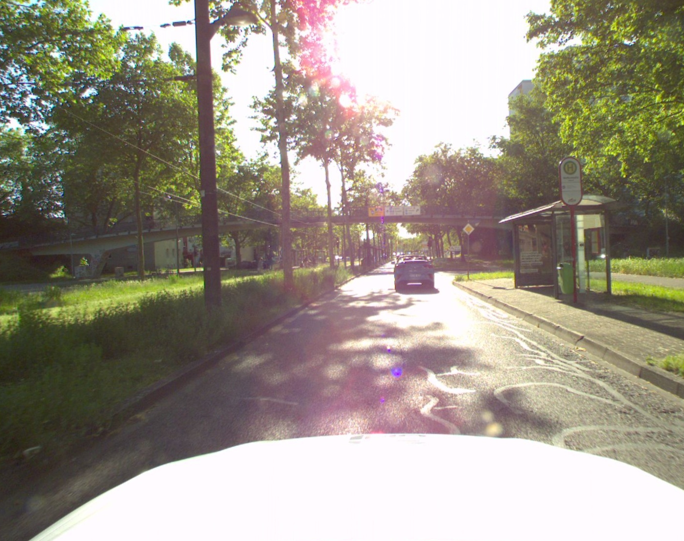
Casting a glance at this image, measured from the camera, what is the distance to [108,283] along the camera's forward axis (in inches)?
1001

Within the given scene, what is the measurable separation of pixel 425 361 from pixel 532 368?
1411 millimetres

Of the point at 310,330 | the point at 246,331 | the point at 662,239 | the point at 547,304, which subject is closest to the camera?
the point at 246,331

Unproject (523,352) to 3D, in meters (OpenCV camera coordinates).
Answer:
(2.75, 1.21, 6.97)

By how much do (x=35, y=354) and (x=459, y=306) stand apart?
392 inches

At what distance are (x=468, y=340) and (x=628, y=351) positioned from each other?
102 inches

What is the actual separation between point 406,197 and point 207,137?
57.2m

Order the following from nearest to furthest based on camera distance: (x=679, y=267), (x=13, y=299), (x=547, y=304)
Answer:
(x=547, y=304) → (x=679, y=267) → (x=13, y=299)

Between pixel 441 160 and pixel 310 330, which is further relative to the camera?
pixel 441 160

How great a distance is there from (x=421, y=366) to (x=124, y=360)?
4061mm

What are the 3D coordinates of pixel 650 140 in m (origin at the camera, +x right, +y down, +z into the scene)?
(16.57, -6.82, 23.89)

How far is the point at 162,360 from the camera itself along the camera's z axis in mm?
6799

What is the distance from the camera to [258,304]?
37.0 feet

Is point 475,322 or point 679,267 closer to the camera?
point 475,322

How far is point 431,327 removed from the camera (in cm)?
980

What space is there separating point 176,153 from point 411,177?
41219 mm

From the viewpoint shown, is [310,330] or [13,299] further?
[13,299]

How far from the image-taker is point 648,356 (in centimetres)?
566

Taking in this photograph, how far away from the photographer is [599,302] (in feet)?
35.0

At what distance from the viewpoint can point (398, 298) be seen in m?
16.3

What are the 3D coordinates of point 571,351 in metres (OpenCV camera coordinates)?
(3.54, 1.22, 7.07)

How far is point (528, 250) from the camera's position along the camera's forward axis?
16.4 m

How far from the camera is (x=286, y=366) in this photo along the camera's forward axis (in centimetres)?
673
